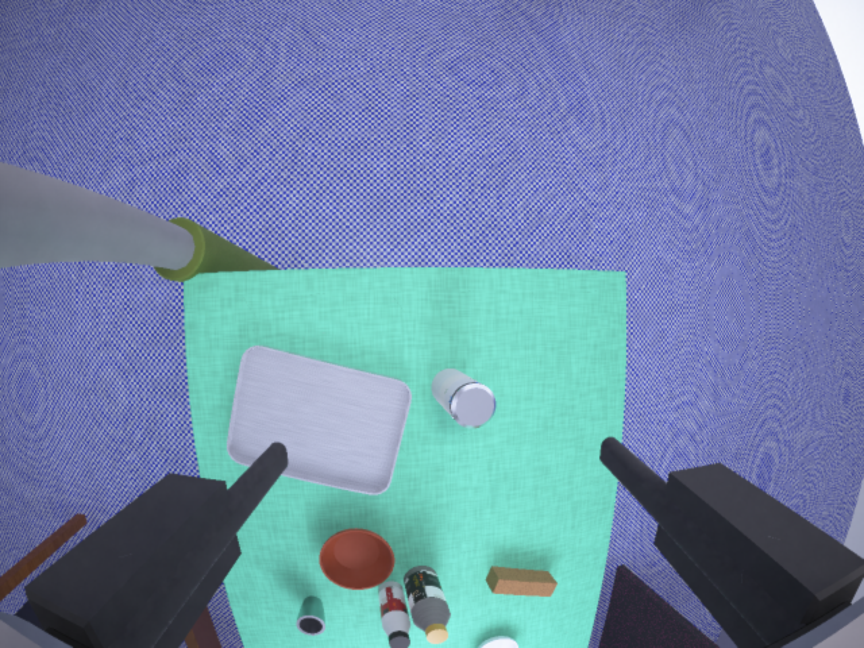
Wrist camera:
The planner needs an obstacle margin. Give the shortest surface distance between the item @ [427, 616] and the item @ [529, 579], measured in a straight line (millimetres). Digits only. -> 85
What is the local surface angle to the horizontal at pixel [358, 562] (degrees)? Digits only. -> 1
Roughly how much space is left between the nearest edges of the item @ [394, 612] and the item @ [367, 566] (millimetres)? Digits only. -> 25
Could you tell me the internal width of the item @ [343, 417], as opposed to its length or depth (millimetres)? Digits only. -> 168
